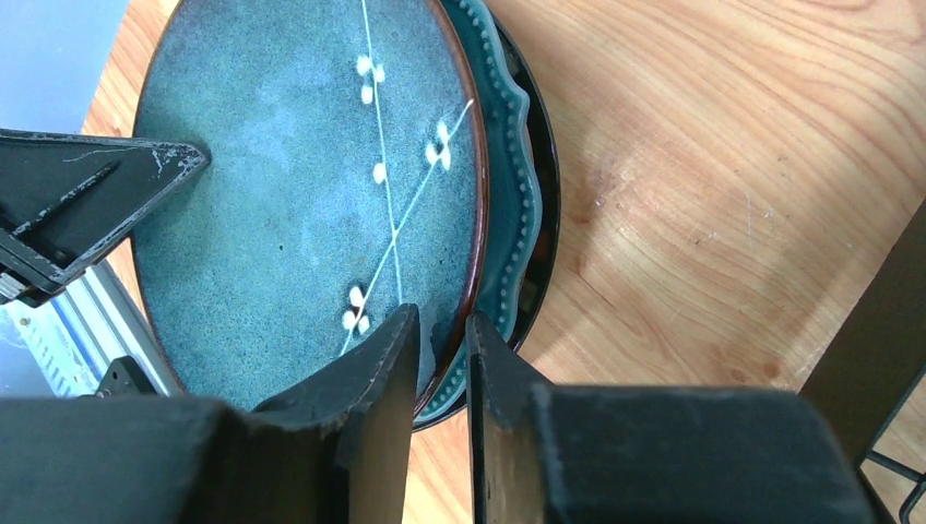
**How long is a straight line from the fingertips to the large dark blue-grey speckled plate at (322, 229)? (in millimetres) Tell me briefly.**
Close to 72 millimeters.

